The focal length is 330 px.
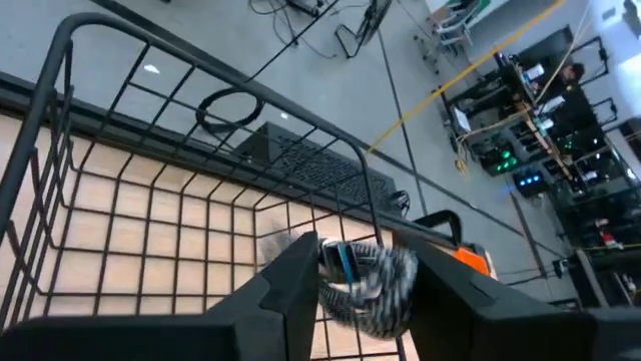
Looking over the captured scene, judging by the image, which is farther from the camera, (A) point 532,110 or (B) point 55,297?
(A) point 532,110

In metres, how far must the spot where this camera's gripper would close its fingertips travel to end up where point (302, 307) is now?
0.040

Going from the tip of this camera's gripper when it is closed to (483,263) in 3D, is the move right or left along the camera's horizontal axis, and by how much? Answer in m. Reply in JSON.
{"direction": "right", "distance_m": 0.292}

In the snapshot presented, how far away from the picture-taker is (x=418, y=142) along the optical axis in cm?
317.8

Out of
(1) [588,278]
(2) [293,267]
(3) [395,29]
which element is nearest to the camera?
(2) [293,267]

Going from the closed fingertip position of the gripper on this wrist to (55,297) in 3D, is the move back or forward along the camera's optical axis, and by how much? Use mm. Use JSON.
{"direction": "forward", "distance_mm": 88}

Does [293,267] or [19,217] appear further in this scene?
[19,217]

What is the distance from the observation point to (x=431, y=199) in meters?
2.850

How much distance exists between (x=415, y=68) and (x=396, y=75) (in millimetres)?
835

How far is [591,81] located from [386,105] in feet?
10.294

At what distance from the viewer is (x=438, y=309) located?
72mm

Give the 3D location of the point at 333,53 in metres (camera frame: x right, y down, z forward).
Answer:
(0.082, -1.065, 2.652)

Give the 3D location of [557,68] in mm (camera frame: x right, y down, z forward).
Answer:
(2536, -1245, 3473)

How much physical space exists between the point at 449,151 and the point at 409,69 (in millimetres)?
1139

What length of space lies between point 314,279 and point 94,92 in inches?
44.21

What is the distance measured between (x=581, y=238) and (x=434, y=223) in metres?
5.038

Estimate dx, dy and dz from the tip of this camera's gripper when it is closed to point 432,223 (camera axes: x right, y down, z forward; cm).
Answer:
(21.7, 6.3, 56.6)

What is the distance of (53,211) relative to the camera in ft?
0.674

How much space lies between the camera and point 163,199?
0.890 feet

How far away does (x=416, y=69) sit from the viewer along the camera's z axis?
4.215m

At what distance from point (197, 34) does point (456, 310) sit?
73.15 inches

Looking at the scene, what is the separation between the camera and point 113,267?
226 millimetres

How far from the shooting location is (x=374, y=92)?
2.932 meters

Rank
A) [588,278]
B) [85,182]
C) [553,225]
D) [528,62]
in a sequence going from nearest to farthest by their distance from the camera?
[85,182], [588,278], [528,62], [553,225]

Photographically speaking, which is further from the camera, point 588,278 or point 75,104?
point 588,278

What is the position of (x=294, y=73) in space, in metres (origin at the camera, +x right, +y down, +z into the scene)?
(-0.184, -0.721, 2.124)

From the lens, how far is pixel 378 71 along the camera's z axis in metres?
3.226
